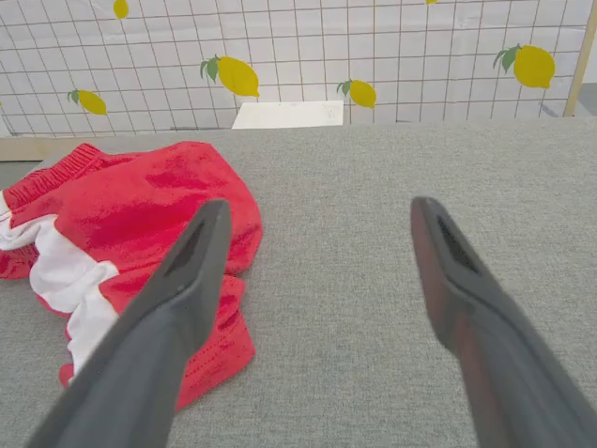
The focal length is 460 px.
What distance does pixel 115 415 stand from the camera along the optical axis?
2.45 inches

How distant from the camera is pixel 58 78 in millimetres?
977

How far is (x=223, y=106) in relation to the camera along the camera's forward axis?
988mm

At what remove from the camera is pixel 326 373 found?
242mm

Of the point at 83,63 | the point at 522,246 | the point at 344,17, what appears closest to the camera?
the point at 522,246

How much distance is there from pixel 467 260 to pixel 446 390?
0.527ft

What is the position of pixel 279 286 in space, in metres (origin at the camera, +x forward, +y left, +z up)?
(0.286, 0.012, -0.037)

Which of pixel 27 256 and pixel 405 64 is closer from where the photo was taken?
pixel 27 256

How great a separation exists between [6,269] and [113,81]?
76.6 centimetres

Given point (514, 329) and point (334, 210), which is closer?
point (514, 329)

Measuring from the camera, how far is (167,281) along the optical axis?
0.279 feet

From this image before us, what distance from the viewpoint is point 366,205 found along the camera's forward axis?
338 mm

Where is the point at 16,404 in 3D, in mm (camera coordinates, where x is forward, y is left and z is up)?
(253, 152, -97)

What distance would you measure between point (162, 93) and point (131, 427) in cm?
100.7

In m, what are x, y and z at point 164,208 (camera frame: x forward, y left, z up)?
(0.287, 0.084, 0.011)

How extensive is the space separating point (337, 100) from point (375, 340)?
77.3cm

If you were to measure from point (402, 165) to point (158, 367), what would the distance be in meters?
0.330

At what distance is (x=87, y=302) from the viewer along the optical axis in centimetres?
23.5

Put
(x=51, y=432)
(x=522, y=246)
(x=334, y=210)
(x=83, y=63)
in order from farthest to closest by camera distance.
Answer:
(x=83, y=63) > (x=334, y=210) > (x=522, y=246) > (x=51, y=432)

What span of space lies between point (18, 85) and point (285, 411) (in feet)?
3.513

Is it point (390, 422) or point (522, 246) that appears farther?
point (522, 246)

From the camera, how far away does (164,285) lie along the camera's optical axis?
0.276ft

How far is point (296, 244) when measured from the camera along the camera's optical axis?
0.312 m
